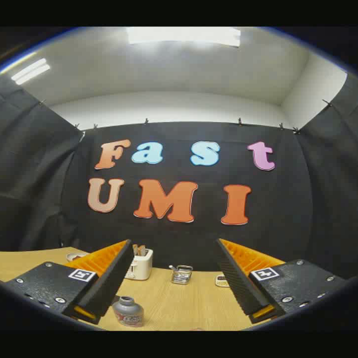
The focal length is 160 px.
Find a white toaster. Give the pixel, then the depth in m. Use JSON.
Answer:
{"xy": [141, 263], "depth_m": 0.619}

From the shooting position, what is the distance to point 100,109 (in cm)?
174.4

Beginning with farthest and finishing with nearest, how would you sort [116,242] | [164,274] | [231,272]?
[116,242]
[164,274]
[231,272]

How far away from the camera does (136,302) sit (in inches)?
16.52

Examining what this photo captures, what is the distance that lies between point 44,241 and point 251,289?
1.348 meters

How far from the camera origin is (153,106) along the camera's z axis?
5.585 feet

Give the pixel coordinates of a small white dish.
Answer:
(75, 256)

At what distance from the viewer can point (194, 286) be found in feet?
2.031

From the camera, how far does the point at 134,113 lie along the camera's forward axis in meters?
1.661

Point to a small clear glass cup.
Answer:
(181, 274)

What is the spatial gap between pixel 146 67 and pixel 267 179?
6.290 ft

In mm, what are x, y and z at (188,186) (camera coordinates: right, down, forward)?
(61, 51, 1015)

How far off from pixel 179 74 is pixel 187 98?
15.91 inches

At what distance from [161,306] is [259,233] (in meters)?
0.738

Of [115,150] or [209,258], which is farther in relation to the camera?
[115,150]

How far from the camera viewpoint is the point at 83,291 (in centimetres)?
5.2

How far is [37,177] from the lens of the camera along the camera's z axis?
32.96 inches

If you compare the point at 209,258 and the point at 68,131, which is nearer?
the point at 209,258

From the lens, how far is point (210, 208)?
953mm

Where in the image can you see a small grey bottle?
(128, 311)

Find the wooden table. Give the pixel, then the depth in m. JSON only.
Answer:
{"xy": [185, 303], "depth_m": 0.441}

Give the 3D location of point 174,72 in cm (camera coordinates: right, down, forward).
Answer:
(-3.4, -150.4, 158.1)
